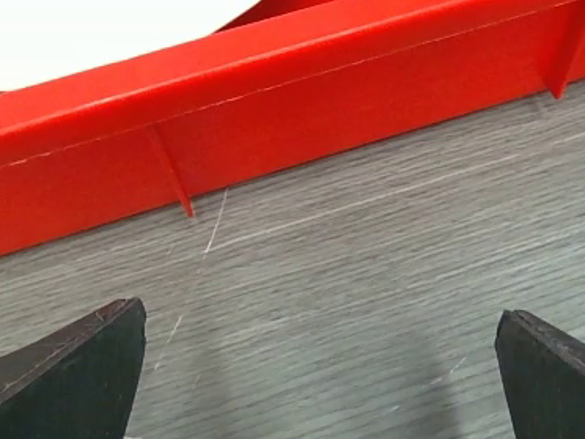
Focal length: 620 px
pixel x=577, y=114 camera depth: 0.241 meters
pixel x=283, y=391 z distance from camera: 0.194 meters
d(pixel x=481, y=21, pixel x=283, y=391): 0.126 meters
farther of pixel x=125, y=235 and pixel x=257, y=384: Pixel x=125, y=235
